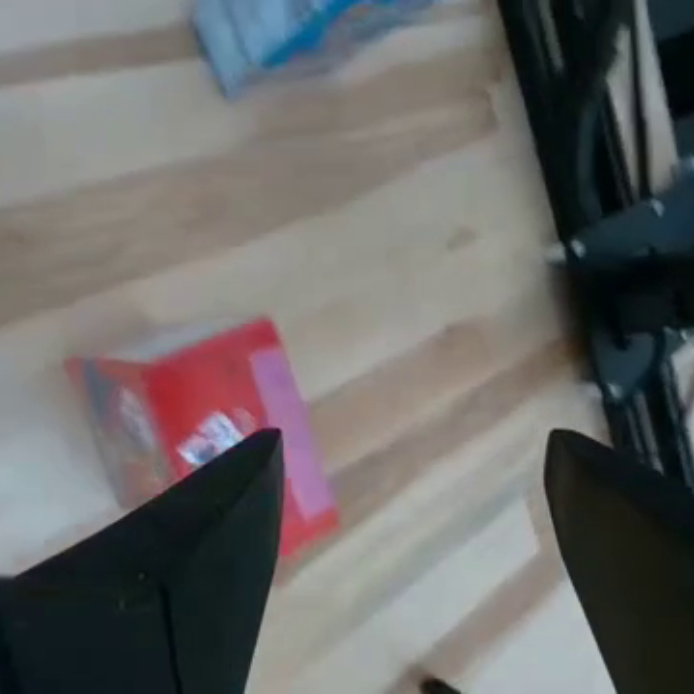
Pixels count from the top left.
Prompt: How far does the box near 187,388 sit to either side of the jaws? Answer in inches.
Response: left 2.3 in

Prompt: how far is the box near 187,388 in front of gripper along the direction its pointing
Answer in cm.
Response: 6.5 cm

